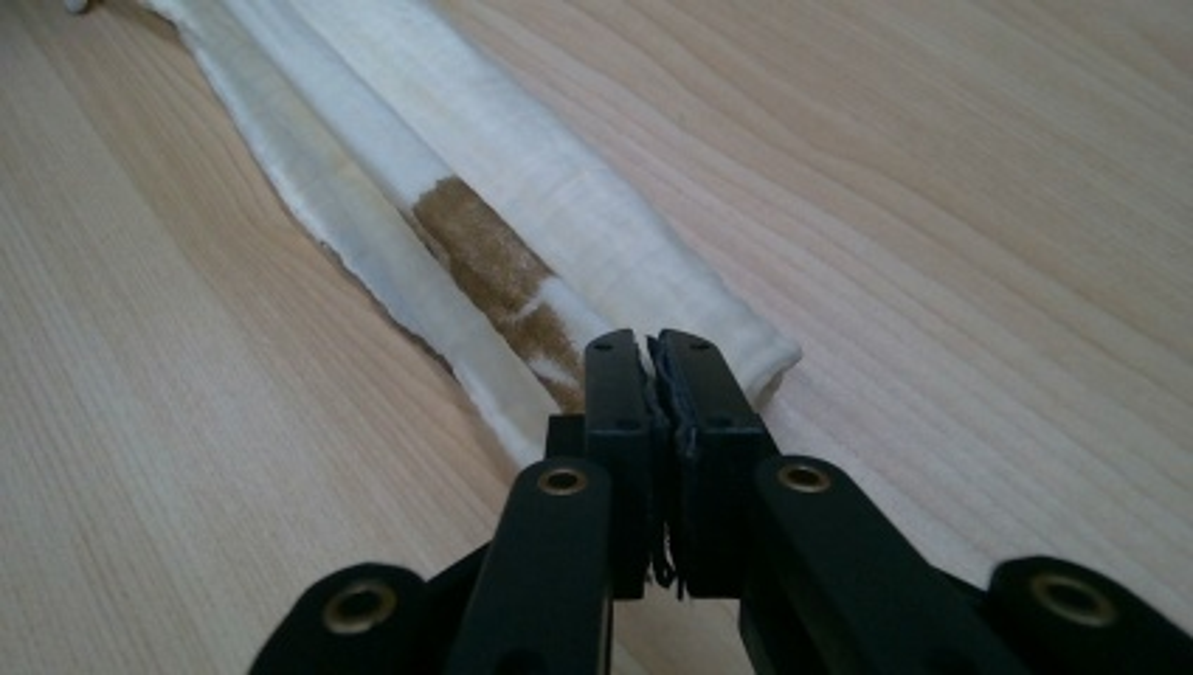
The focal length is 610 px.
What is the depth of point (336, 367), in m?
0.16
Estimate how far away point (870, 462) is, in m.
0.14
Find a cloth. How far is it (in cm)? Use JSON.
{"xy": [415, 223], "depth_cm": 16.9}
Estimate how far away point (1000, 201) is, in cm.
17.1
